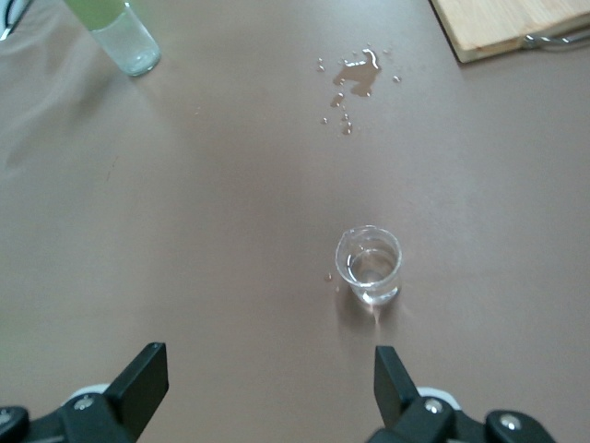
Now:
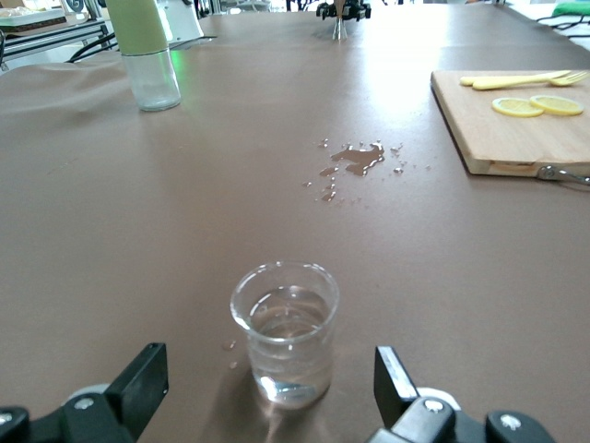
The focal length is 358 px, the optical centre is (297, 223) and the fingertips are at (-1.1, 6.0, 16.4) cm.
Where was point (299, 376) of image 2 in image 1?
[384, 290]
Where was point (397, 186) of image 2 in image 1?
[401, 99]
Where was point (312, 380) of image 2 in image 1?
[392, 288]
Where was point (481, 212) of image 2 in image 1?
[477, 105]
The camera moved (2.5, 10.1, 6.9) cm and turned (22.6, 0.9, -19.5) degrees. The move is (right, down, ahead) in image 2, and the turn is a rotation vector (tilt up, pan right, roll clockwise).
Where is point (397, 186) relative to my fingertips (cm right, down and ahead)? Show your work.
In image 1: (401, 99)
Lens distortion: small
Without the rotation = (401, 99) rotated by (-22.6, -0.9, 19.5) degrees = (402, 281)
Disparity in y = 281 − 186 = 95 px
Pixels from centre = 281 − 223 = 58 px
Depth = (focal length × move down − pixels from centre × move ahead) ÷ disparity = (358 × 10.1 − 58 × 6.9) ÷ 95 = (3615.8 − 400.2) ÷ 95 = 3215.6 ÷ 95 = 33.8 cm
Right of the camera = (x − centre x) × depth ÷ focal length = (397 − 297) × 33.8 ÷ 358 = 9.4 cm
Down from the camera = (y − centre y) × depth ÷ focal length = (186 − 223) × 33.8 ÷ 358 = -3.5 cm
Offset = (right, down, depth) − fingertips = (9.4, -3.5, 33.8) − (-1.1, 6.0, 16.4) = (10.5, -9.5, 17.4) cm
If I closed now, would that point be between the fingertips? no
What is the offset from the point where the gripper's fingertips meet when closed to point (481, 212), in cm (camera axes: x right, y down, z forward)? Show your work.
In image 1: (477, 105)
Lens distortion: small
Without the rotation = (477, 105) rotated by (-22.6, -0.9, 19.5) degrees = (472, 312)
Disparity in y = 312 − 212 = 100 px
Pixels from centre = 312 − 223 = 89 px
Depth = (focal length × move down − pixels from centre × move ahead) ÷ disparity = (358 × 10.1 − 89 × 6.9) ÷ 100 = (3615.8 − 614.1) ÷ 100 = 3001.7 ÷ 100 = 30.0 cm
Right of the camera = (x − centre x) × depth ÷ focal length = (481 − 297) × 30.0 ÷ 358 = 15.4 cm
Down from the camera = (y − centre y) × depth ÷ focal length = (212 − 223) × 30.0 ÷ 358 = -0.9 cm
Offset = (right, down, depth) − fingertips = (15.4, -0.9, 30.0) − (-1.1, 6.0, 16.4) = (16.5, -6.9, 13.6) cm
If I closed now, would that point be between the fingertips? no
